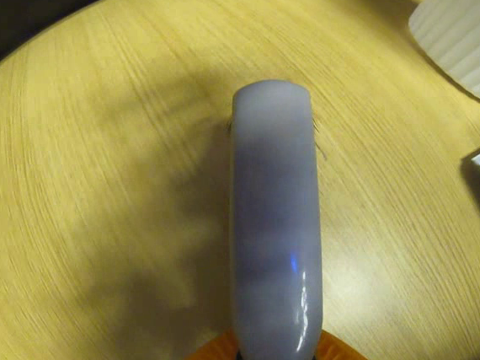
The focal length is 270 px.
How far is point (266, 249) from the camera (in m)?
0.100
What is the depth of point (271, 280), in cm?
9.7
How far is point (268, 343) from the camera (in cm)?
9.1
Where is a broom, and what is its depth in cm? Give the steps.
Position in the image: (277, 237)
Edge pixels: (231, 297), (322, 297)
Apparent size = 322 - 231 = 91 px
Physical size ≈ 3.6 cm
Distance = focal length * physical size / apparent size = 270 * 3.6 / 91 = 10.7 cm
